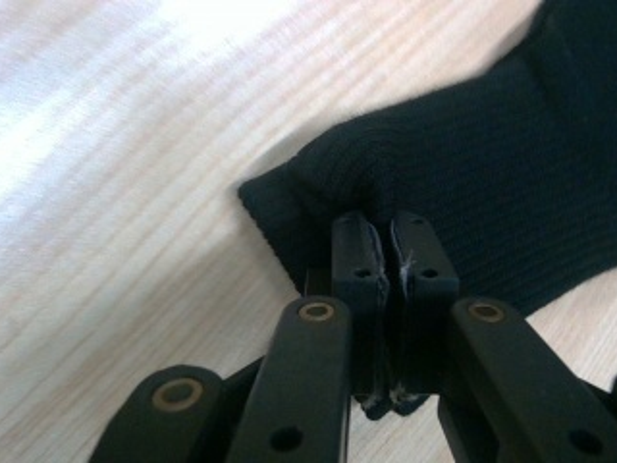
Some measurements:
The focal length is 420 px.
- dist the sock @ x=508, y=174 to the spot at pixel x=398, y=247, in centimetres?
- roughly 6.0 centimetres
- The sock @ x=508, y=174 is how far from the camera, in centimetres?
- About 12.4 centimetres from the camera.
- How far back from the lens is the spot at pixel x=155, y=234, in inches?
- Close to 4.2 inches.
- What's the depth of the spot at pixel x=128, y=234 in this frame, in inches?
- The spot at pixel x=128, y=234 sits about 4.1 inches away.
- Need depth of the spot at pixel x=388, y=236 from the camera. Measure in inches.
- That's 3.7 inches.
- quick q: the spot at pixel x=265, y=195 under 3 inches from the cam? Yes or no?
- No.
